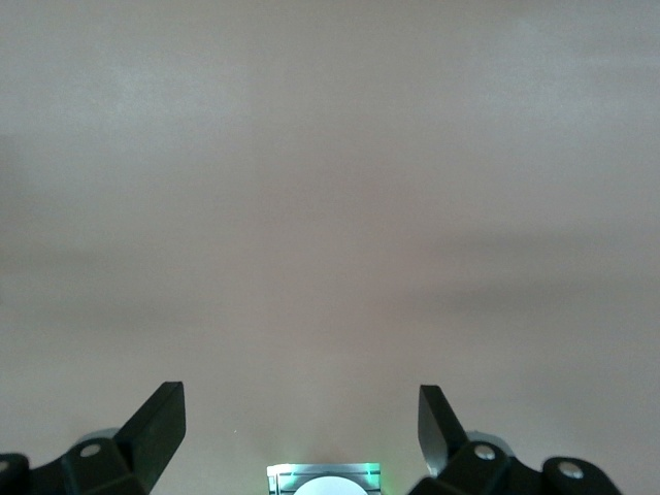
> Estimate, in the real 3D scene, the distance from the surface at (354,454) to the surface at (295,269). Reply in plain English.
About 34.4 centimeters apart.
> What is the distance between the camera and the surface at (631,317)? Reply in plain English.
The depth is 61.3 centimeters.
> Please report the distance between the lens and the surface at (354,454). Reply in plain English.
67.9 centimeters from the camera.
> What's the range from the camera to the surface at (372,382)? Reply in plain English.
64.3 centimeters from the camera.
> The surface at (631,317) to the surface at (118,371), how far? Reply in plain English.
81.6 centimeters or so.
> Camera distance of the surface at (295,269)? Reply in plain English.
Somewhere near 59.6 centimeters.
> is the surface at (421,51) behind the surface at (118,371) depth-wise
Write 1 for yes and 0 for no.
0
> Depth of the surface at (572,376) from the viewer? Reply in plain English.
About 63.9 centimeters.
